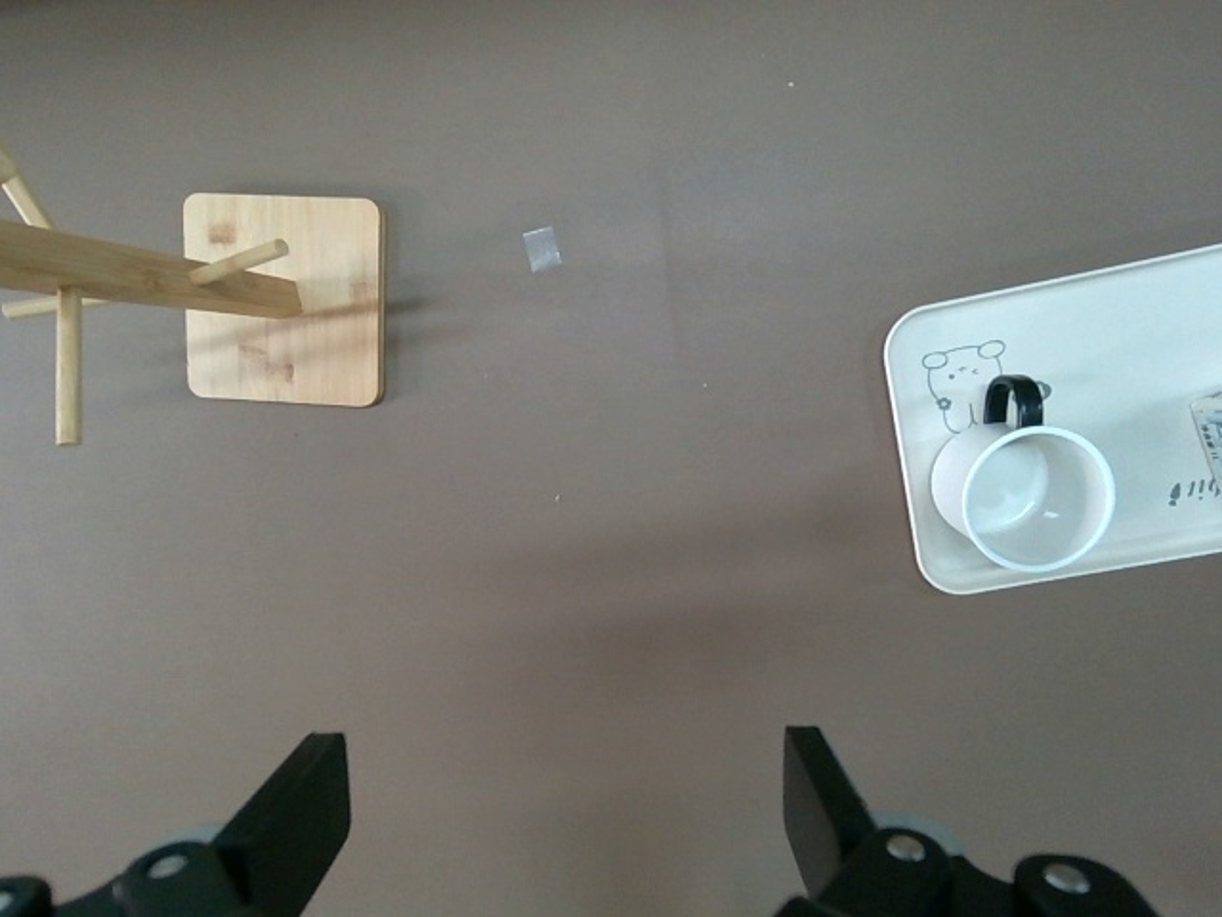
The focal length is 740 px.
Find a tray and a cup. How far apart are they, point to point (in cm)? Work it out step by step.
Tray: at (1117, 344), depth ≈ 53.9 cm
Cup: at (1024, 488), depth ≈ 55.8 cm
Difference across the image ≈ 12.1 cm
Depth difference = 55.8 − 53.9 = 1.9 cm
Straight-line distance = √(difference across the image² + depth difference²) = √(12.1² + 1.9²) = 12.2 cm
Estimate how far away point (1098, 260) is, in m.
0.533
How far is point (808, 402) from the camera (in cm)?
56.6
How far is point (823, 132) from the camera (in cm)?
54.0
